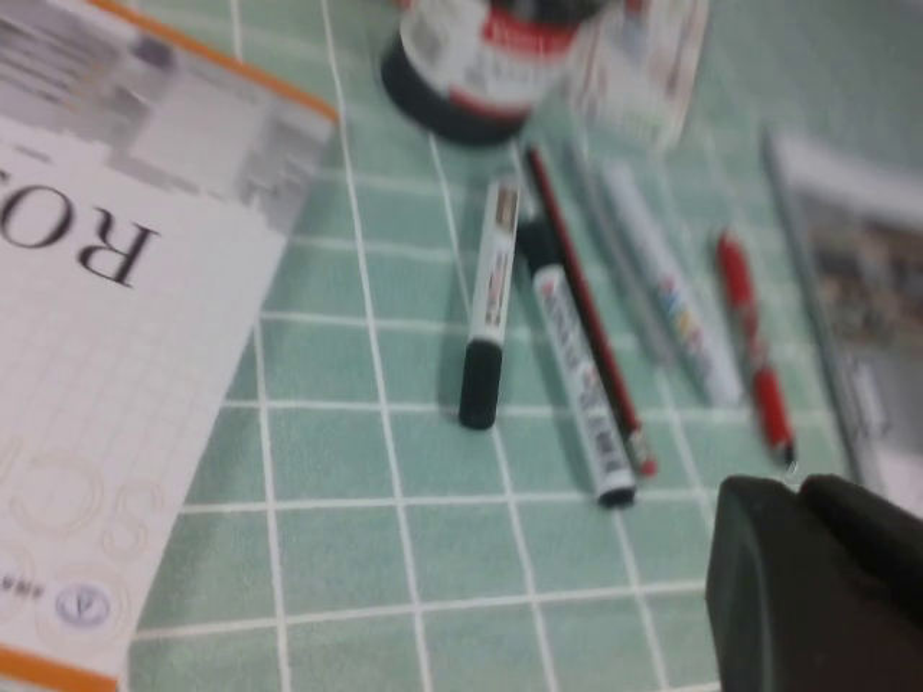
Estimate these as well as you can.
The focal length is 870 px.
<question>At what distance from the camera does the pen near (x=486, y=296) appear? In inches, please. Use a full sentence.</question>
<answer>From where the picture was taken, the pen near (x=486, y=296) is about 15.4 inches away.</answer>
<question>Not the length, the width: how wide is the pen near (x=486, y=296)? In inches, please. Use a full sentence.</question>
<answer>The span of the pen near (x=486, y=296) from edge to edge is 0.6 inches.</answer>
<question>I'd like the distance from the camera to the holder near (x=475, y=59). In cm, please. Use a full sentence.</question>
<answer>The holder near (x=475, y=59) sits 41.1 centimetres from the camera.</answer>
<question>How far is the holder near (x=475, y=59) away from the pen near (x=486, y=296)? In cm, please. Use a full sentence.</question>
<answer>The holder near (x=475, y=59) and the pen near (x=486, y=296) are 11.4 centimetres apart.</answer>
